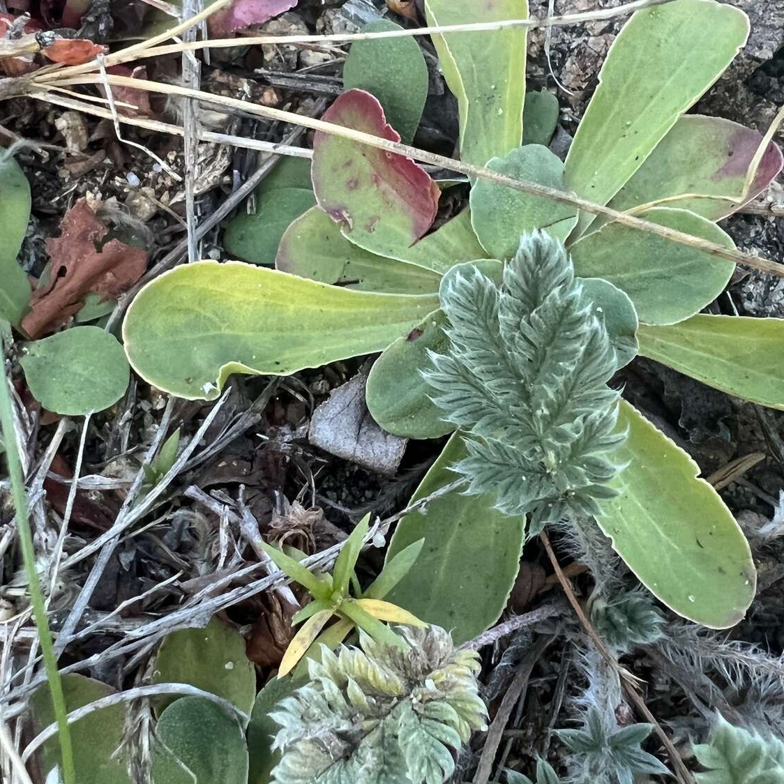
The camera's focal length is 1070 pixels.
To fit around the rosette of gray hairy leaves at [529, 385], the fingers should spread 2.1 centimeters.
The elongated lance-shaped leaf at [254, 326] is roughly 1.5 centimeters across.
Looking at the red-tinged leaf at [370, 181] and the rosette of gray hairy leaves at [529, 385], what sits nearer the lens is the rosette of gray hairy leaves.
In camera coordinates, the leaf with purple margin at [701, 169] has a depth of 16.5 centimeters.
The width of the leaf with purple margin at [701, 169] is 1.6 centimeters.
The span of the red-tinged leaf at [370, 181] from edge to edge is 1.5 centimeters.
